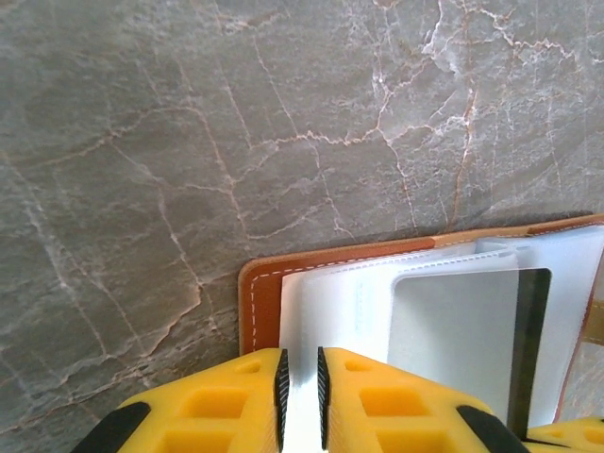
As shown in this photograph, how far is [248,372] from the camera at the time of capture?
0.255 feet

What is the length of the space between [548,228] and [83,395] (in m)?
0.154

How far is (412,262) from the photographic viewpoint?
10.6cm

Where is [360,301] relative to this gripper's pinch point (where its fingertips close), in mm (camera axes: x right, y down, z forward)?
(16, -15, 7)

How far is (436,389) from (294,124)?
61 mm

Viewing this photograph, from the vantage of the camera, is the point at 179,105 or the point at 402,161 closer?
the point at 179,105

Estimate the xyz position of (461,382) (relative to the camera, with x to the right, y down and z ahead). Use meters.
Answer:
(0.059, 0.056, 0.132)

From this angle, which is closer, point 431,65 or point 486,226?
point 431,65

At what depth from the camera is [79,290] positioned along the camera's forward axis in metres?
0.071

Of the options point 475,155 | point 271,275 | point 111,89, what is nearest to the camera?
point 111,89

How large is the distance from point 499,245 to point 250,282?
0.082 m

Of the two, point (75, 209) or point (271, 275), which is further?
point (271, 275)

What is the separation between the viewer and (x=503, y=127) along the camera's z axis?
114mm

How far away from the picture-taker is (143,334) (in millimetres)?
79

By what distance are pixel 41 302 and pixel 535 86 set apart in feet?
0.471

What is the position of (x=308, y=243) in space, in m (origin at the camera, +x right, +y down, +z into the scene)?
(0.003, 0.004, 0.092)

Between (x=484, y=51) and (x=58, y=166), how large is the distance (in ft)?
0.354

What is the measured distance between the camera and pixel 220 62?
72 millimetres

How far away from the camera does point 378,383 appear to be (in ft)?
0.233

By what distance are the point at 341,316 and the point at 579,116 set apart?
0.371 feet

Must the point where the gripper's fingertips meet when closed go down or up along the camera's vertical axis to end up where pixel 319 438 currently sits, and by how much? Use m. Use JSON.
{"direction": "down", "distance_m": 0.027}

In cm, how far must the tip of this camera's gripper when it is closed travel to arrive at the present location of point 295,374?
0.6

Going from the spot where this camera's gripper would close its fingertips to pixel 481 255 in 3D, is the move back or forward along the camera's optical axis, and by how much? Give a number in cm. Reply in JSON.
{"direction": "forward", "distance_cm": 2.3}

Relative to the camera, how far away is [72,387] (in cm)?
7.5

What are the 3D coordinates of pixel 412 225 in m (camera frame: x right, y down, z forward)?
(0.033, -0.001, 0.107)

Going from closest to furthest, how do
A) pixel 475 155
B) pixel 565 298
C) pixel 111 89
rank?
pixel 111 89, pixel 475 155, pixel 565 298

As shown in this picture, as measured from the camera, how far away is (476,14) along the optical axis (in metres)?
0.097
